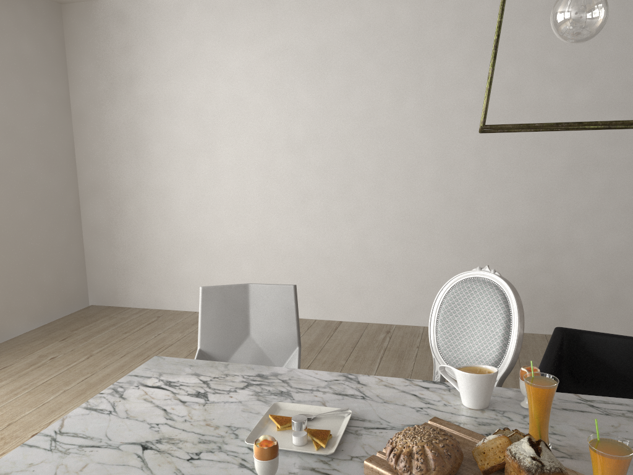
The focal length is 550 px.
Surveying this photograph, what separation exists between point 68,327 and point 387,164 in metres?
2.57

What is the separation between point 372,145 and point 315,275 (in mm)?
1013

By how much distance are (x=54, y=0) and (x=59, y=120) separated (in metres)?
0.87

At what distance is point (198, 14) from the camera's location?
3904 millimetres

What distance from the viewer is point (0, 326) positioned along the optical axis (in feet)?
12.2

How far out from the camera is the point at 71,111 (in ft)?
14.2

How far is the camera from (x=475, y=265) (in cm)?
366

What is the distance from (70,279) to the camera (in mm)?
4352

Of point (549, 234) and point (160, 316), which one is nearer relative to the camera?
point (549, 234)

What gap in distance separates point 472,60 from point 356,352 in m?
1.97

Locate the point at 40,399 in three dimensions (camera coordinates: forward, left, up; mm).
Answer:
(2827, 1423, -834)

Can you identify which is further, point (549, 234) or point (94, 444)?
point (549, 234)

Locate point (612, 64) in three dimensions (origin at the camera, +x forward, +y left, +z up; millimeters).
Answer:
(3254, -1756, 1029)

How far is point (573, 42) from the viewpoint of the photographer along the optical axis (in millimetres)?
912

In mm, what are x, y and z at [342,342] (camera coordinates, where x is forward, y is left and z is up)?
(3547, -166, -678)

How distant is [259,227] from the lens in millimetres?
4039

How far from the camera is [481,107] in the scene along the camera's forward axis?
11.4 feet

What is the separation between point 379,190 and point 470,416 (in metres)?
2.52

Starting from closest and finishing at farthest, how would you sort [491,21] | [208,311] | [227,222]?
[208,311], [491,21], [227,222]

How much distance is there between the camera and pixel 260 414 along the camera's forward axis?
1.39 metres

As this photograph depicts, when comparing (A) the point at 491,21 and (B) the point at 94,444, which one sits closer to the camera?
(B) the point at 94,444

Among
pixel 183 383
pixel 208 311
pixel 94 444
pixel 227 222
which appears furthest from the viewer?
pixel 227 222

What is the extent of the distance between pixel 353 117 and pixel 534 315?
1775 millimetres
